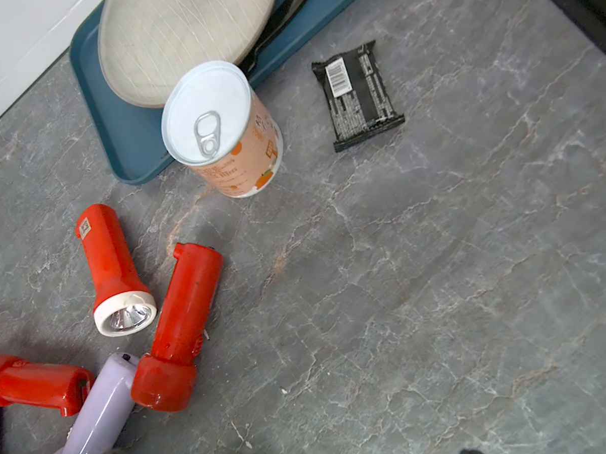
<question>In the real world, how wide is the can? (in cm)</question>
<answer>That'd be about 7.3 centimeters.</answer>
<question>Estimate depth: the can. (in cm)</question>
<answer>Roughly 23.9 centimeters from the viewpoint.</answer>
